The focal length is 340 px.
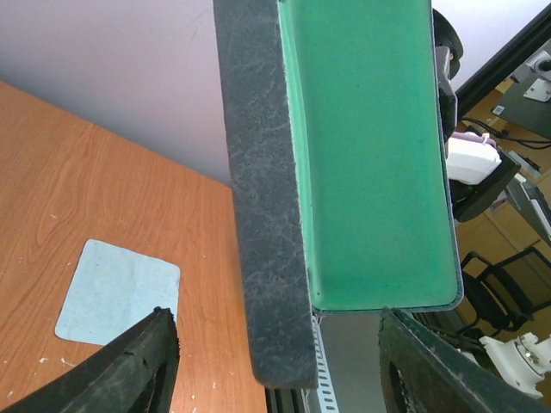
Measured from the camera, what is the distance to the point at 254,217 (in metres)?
0.087

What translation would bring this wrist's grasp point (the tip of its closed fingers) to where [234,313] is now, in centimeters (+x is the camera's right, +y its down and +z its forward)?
(-6.0, 12.8, 42.0)

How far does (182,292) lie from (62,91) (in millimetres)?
443

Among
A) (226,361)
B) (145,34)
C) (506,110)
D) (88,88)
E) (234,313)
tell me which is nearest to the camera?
(226,361)

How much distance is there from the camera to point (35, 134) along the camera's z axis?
509mm

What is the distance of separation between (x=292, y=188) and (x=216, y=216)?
577 mm

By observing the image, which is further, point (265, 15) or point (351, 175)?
point (351, 175)

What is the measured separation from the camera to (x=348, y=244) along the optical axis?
143 millimetres

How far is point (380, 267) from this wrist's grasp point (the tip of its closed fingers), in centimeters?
6.3

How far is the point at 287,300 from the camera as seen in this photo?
8.6 centimetres

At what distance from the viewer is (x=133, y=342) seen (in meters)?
0.074

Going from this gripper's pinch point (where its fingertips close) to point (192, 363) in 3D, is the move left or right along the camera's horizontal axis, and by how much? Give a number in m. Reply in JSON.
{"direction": "left", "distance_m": 0.101}

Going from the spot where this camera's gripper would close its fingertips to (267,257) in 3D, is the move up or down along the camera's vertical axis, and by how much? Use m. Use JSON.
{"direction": "up", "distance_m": 0.022}

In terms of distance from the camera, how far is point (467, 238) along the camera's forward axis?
9.655 ft

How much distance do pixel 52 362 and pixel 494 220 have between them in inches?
129.88

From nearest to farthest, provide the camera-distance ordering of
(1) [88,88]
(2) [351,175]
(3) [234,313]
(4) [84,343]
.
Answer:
(2) [351,175]
(4) [84,343]
(3) [234,313]
(1) [88,88]

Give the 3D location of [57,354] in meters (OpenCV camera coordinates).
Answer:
(-0.217, 0.148, 0.335)

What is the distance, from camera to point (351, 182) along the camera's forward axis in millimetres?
146

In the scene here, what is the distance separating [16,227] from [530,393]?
45.74 inches

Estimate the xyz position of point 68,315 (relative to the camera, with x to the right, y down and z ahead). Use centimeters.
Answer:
(-22.4, 11.8, 36.6)

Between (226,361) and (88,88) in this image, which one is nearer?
(226,361)

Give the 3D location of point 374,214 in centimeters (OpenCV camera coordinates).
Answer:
(4.3, 0.3, 14.3)

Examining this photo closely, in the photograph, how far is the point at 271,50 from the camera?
3.43 inches

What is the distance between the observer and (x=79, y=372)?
0.061 meters

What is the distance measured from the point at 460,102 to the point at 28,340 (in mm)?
839

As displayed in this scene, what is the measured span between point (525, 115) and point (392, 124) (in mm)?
772

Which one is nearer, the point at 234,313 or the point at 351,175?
the point at 351,175
